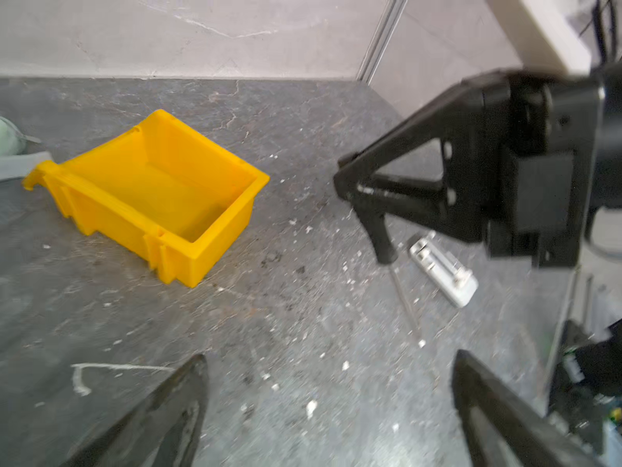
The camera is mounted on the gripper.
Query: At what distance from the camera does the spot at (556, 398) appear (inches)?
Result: ~13.1 inches.
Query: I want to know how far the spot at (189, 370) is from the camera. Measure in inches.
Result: ~3.5 inches.
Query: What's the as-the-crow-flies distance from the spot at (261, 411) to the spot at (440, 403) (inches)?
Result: ~7.7 inches.
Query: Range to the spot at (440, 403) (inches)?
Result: ~11.3 inches.
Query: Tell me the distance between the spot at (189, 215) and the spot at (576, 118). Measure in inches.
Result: ~13.4 inches.
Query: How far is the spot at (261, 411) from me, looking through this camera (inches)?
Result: ~9.4 inches.
